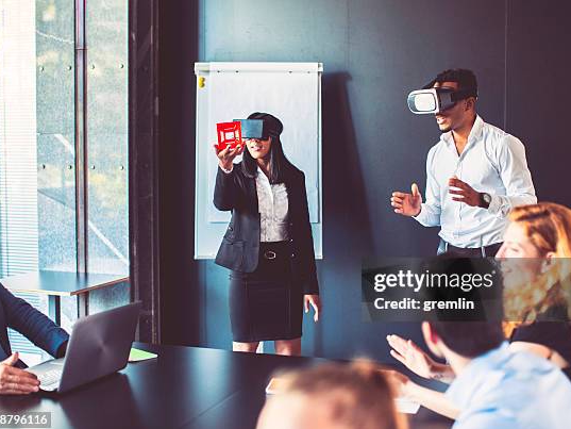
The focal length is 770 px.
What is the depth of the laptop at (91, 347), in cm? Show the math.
Opposite edges: (27, 369), (136, 325)
True span ≈ 38.4 cm
Apparent span = sqrt((136 - 27)^2 + (369 - 325)^2) = 118 px
Distance = focal length * true span / apparent span = 770 * 38.4 / 118 = 250.6 cm
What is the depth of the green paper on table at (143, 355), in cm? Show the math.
Opposite edges: (130, 351), (156, 358)
True span ≈ 10.4 cm
Apparent span = sqrt((156 - 130)^2 + (358 - 351)^2) = 27 px
Distance = focal length * true span / apparent span = 770 * 10.4 / 27 = 296.6 cm
